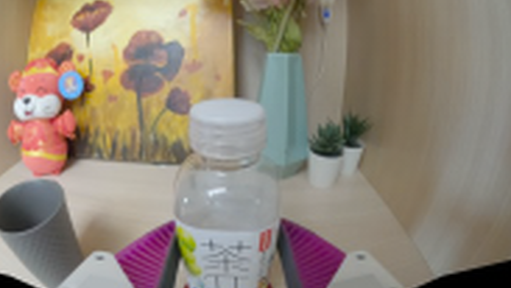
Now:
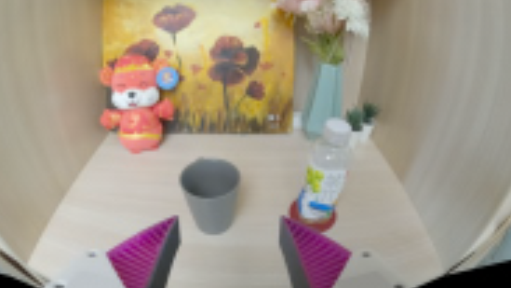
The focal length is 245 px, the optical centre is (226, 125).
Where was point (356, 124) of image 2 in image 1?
[329, 146]
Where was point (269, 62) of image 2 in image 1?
[197, 62]
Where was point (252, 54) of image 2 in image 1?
[174, 52]
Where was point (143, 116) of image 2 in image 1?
[40, 129]
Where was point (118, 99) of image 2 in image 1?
[17, 106]
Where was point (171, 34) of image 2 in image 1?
[86, 35]
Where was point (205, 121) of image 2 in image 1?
[116, 144]
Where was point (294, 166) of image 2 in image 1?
hidden
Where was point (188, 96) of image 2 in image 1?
[98, 110]
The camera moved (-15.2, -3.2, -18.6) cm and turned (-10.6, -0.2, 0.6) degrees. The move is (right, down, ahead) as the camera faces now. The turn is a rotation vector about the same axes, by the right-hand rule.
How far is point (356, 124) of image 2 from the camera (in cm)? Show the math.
In image 1: (329, 146)
Lens distortion: too large to triangulate
Estimated depth ≈ 54.5 cm
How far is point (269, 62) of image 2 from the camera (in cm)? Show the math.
In image 1: (197, 62)
Lens distortion: small
Without the rotation = (197, 62) rotated by (10.6, 0.2, -0.6) degrees = (195, 11)
Shift in x = 195 − 269 = -74 px
Pixels from centre = 195 − 226 = -31 px
Depth = (focal length × move right − pixels from centre × move ahead) / shift = (245 × (-15.2) − (-31) × (-18.6)) / (-74) = (-3724 − 576.6) / (-74) = -4300.6 / (-74) = 58.1 cm
